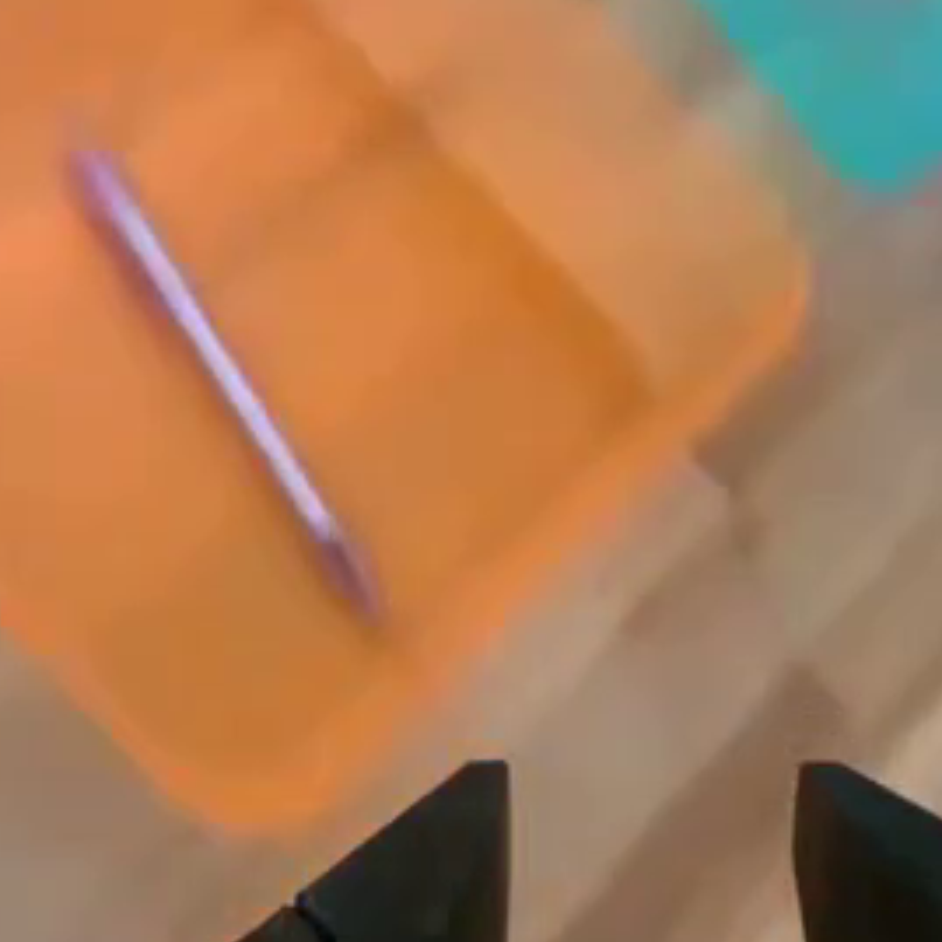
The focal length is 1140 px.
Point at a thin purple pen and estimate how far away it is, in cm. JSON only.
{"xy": [113, 204], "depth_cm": 28.3}
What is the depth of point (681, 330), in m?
0.335
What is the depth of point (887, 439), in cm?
35.3
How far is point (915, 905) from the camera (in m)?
0.079
